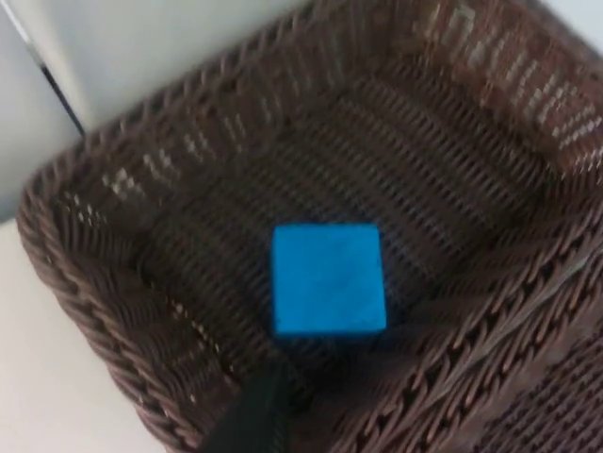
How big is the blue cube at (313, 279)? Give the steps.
Physical size: about 4.9 cm
Edges: (272, 280), (382, 279)
Apparent size = sqrt((382 - 272)^2 + (280 - 279)^2) = 110 px
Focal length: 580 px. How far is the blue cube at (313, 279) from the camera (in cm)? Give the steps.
Depth = focal length * physical size / apparent size = 580 * 4.9 / 110 = 25.8 cm
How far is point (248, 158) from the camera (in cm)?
33.3
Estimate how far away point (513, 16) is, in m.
0.316
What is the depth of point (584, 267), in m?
0.267
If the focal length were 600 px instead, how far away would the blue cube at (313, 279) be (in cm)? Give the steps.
Depth = focal length * physical size / apparent size = 600 * 4.9 / 110 = 26.7 cm
